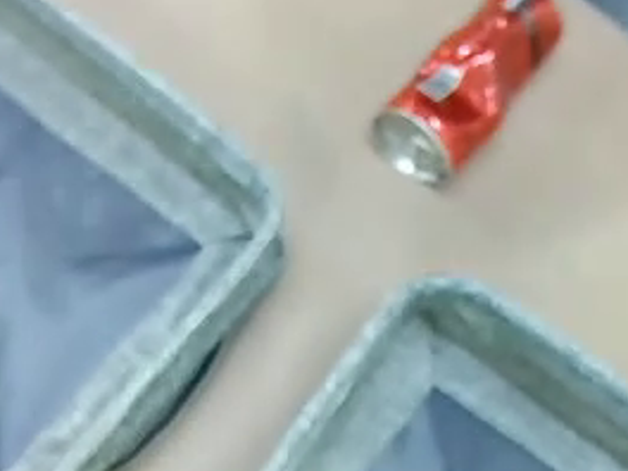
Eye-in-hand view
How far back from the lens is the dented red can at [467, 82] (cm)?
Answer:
46.2 cm
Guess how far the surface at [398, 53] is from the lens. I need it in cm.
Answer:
51.3 cm
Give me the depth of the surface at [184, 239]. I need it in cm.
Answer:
45.3 cm
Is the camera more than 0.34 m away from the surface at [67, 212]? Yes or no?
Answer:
Yes
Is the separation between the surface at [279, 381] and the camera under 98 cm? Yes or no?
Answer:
Yes
